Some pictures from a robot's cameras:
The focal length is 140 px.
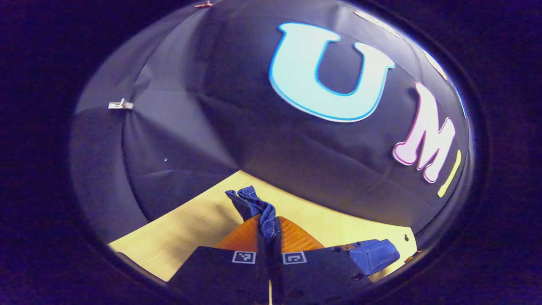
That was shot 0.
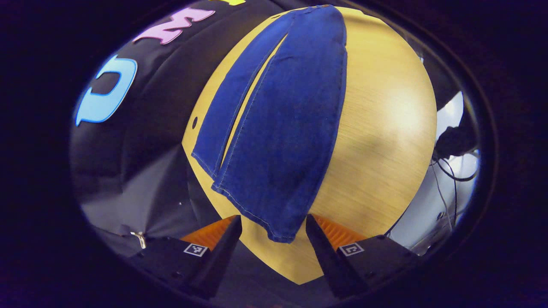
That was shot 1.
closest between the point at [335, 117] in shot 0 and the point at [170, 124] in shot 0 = point at [335, 117] in shot 0
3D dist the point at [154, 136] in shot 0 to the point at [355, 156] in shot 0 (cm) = 61
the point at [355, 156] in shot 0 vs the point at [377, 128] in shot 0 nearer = point at [377, 128] in shot 0
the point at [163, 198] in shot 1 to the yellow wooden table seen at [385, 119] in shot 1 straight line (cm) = 72
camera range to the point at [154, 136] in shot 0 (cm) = 33
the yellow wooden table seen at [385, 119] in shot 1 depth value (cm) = 11
